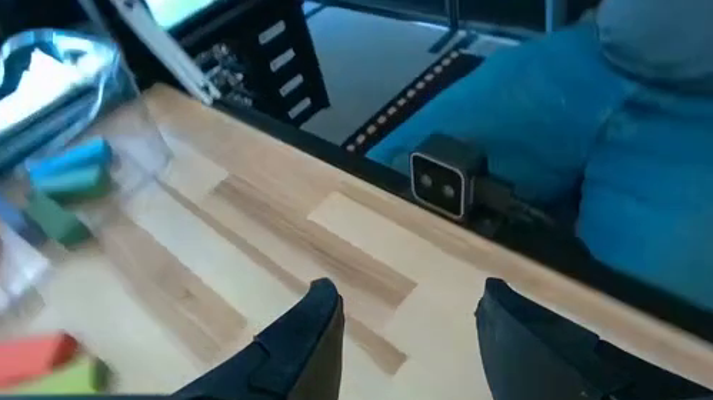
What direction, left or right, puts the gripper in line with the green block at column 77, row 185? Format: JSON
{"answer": "left"}
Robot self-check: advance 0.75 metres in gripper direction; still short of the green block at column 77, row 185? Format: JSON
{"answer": false}
